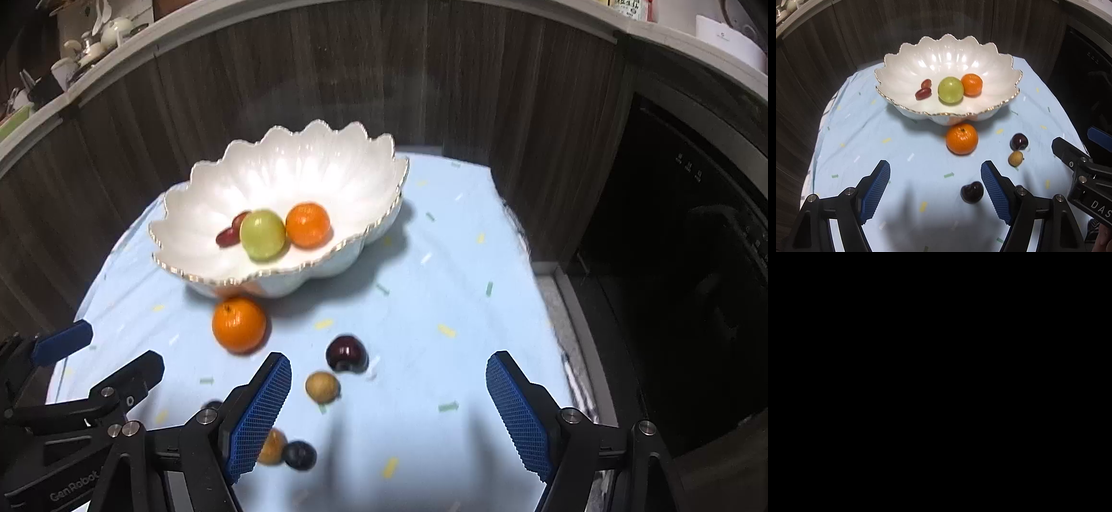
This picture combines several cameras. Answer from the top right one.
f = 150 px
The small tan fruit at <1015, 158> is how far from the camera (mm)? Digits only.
185
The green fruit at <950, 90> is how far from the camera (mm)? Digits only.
248
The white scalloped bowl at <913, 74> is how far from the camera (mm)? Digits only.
333
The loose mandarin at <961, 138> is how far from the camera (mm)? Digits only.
198
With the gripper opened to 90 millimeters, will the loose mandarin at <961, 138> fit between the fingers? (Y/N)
Y
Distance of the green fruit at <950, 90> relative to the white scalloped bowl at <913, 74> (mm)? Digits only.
130
